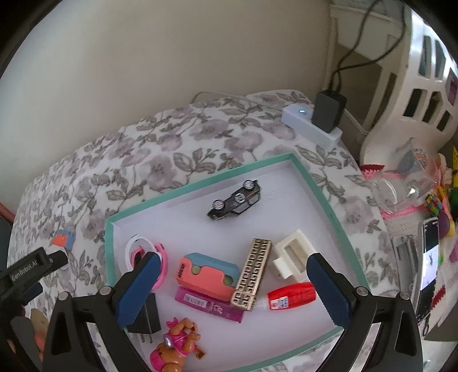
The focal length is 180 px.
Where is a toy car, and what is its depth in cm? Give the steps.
Pixel: (247, 195)
Edges: (211, 217), (259, 186)
Apparent size = sqrt((259 - 211)**2 + (217 - 186)**2) = 57 px
Physical size ~ 6.9 cm
Depth = focal length * physical size / apparent size = 180 * 6.9 / 57 = 21.8 cm
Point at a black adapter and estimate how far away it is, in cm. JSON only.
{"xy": [329, 104], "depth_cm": 20.9}
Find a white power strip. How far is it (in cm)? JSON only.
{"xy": [296, 115], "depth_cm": 27.9}
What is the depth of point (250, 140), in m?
0.295
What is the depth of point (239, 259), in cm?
20.0
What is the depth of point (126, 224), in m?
0.236
